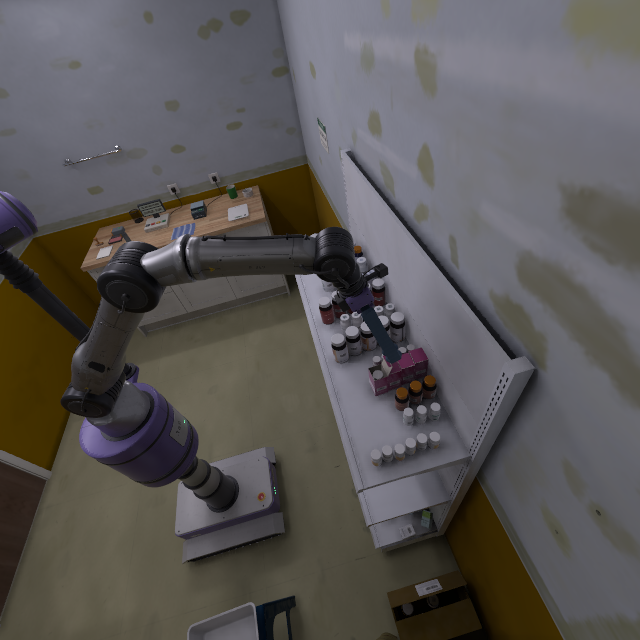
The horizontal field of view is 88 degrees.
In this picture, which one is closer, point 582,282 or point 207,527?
point 582,282

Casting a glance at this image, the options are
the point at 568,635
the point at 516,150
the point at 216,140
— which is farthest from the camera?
the point at 216,140

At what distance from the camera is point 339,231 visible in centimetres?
65.8

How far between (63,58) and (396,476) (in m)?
3.169

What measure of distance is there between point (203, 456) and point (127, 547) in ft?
2.093

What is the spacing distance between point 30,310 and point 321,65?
2.851 metres

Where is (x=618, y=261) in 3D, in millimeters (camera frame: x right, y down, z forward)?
(368, -72, 406)

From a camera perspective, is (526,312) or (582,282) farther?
(526,312)

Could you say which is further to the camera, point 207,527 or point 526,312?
point 207,527

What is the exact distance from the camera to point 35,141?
8.071ft

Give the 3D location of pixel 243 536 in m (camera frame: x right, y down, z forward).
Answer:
(-0.427, 1.208, 1.835)

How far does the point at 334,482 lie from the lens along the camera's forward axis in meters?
2.066

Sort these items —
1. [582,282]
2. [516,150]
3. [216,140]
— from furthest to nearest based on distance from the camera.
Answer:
[216,140] → [516,150] → [582,282]

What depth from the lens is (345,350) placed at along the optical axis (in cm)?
119.3

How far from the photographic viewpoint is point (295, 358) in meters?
2.772

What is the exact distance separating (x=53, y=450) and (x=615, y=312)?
3361mm

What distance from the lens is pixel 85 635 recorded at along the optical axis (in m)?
1.763

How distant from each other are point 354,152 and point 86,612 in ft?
9.151

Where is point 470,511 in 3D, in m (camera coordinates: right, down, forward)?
(0.569, 0.724, 1.244)

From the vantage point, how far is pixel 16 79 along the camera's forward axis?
220.8 centimetres

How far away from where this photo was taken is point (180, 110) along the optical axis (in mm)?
2526

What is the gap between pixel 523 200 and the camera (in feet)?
1.747

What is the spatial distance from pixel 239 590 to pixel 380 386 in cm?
156.1
